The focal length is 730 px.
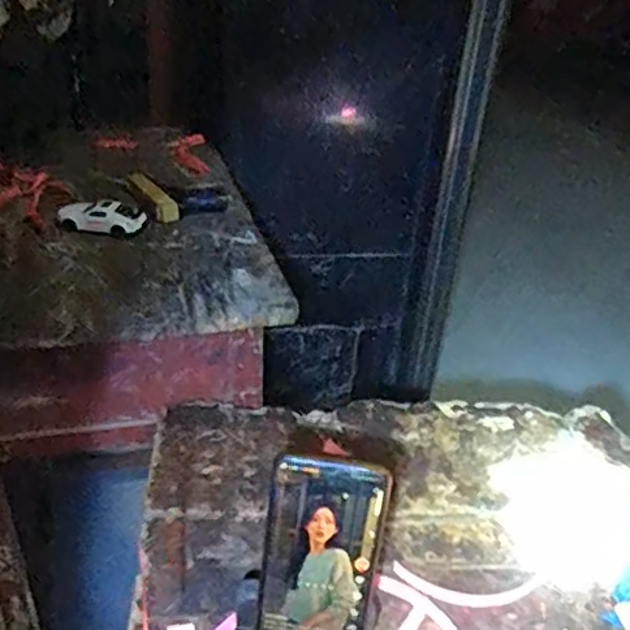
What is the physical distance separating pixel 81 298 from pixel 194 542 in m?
0.28

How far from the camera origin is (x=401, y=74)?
43.87 inches

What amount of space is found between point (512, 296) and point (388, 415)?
5.276 ft

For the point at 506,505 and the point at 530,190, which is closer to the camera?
the point at 506,505

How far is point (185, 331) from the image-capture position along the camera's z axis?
71.1 cm

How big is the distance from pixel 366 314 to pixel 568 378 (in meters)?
1.23

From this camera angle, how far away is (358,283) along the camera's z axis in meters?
1.27

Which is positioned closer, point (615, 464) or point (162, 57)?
point (615, 464)

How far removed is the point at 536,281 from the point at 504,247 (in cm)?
14.7

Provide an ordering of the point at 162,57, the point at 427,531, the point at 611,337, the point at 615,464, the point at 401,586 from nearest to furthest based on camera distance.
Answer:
the point at 401,586
the point at 427,531
the point at 615,464
the point at 162,57
the point at 611,337

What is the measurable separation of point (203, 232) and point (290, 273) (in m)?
0.40

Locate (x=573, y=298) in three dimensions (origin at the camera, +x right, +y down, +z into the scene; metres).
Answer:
(0.794, -0.047, 2.286)

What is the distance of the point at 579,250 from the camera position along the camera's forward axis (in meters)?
2.28

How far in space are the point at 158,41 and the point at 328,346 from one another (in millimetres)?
576

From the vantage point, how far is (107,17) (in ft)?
3.58

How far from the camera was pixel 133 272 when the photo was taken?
2.583ft

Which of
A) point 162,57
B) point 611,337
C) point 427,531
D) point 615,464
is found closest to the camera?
point 427,531

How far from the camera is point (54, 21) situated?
1041 millimetres

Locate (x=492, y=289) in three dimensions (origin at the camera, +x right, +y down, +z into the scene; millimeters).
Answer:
(553, -77, 2306)

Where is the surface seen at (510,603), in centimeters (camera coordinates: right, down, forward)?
(16.9, 24.9, 62.1)

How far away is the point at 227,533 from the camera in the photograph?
2.143 ft

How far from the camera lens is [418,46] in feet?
3.59

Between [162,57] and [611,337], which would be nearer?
[162,57]
